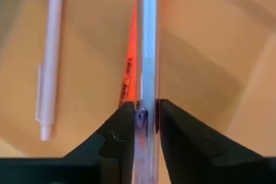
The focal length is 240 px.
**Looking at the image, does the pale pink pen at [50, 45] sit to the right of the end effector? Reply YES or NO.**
NO

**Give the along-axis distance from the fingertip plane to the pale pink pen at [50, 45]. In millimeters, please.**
62 millimeters

